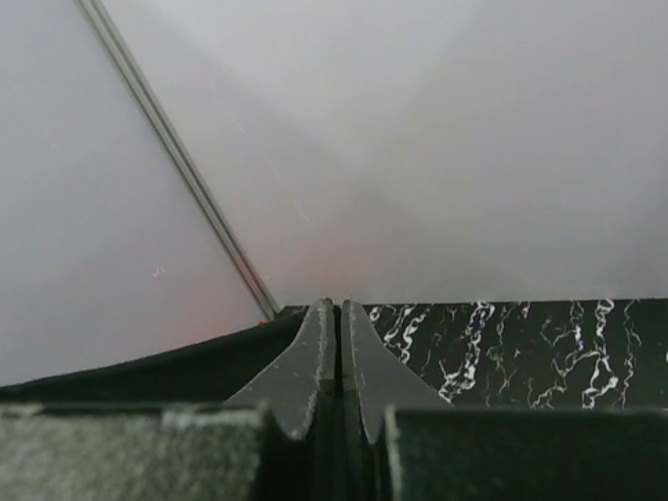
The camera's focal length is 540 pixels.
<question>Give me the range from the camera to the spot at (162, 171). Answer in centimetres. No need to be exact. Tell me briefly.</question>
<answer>112 centimetres or so.</answer>
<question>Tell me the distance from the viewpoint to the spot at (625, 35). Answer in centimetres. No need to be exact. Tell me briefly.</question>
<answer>66 centimetres from the camera.</answer>
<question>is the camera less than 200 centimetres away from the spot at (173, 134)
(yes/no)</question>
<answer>yes</answer>
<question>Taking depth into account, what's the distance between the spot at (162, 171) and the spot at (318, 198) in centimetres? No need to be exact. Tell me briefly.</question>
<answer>34 centimetres</answer>
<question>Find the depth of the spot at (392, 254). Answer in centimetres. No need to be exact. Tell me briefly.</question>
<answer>I'd estimate 107 centimetres.</answer>
